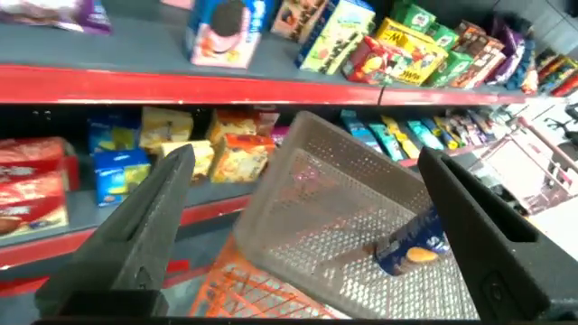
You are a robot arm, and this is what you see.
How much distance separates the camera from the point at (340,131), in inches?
24.2 in
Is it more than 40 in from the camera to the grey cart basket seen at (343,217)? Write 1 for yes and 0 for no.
0
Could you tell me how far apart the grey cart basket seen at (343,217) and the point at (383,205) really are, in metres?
0.122 m
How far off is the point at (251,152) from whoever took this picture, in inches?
29.6 in
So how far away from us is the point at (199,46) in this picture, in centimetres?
42.2 cm
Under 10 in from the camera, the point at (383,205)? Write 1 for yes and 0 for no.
0
